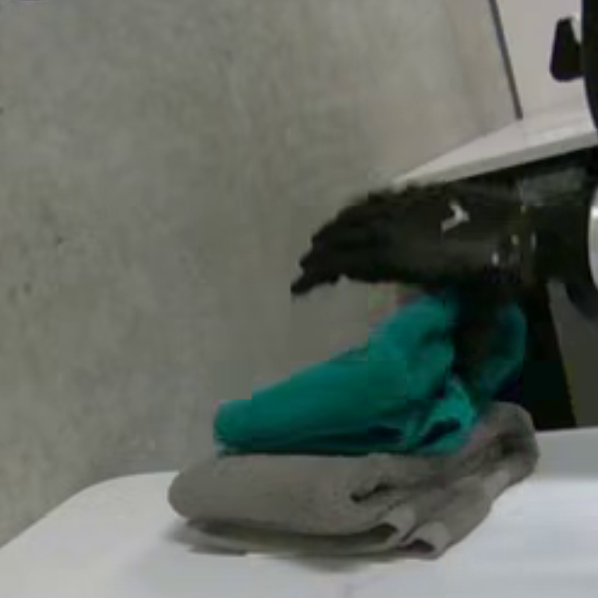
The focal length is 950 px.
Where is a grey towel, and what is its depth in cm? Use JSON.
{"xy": [291, 504], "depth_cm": 62.1}
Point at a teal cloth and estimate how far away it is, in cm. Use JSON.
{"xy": [393, 395], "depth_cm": 59.0}
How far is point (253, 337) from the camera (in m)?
1.296
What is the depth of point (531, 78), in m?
2.481
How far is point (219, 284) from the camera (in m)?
1.245
